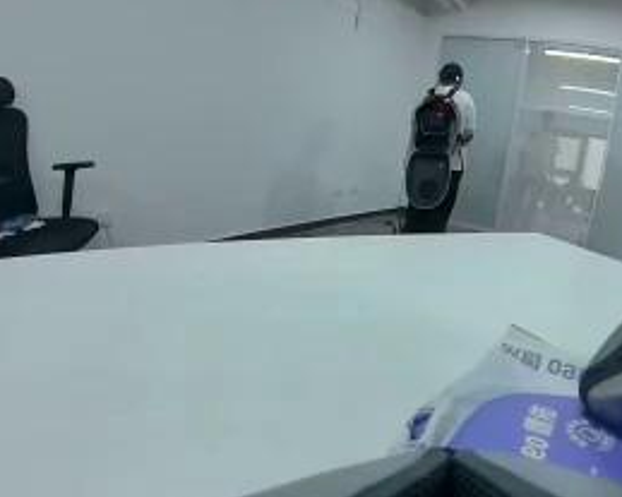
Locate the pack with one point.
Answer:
[529, 430]

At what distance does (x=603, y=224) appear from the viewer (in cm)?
304.7

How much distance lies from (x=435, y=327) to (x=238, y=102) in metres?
2.75

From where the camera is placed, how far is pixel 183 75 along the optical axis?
7.689 feet

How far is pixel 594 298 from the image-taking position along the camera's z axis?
302 mm

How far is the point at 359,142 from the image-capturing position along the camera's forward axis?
3.75m

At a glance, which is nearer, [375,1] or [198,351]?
[198,351]

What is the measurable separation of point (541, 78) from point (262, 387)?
4430 millimetres

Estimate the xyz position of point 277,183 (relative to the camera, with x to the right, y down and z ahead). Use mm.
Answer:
(-287, -537, 3150)

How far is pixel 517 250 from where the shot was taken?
48.4 cm

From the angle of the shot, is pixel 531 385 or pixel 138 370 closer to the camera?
pixel 531 385

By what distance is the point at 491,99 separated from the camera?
3731mm

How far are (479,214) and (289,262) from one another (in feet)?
13.88

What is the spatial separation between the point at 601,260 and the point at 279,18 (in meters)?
2.95

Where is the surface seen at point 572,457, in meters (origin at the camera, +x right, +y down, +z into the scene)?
(0.097, 0.084, 0.102)

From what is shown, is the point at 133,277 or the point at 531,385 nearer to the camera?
the point at 531,385

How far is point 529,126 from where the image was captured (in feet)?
11.39

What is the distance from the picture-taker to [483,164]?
12.886ft
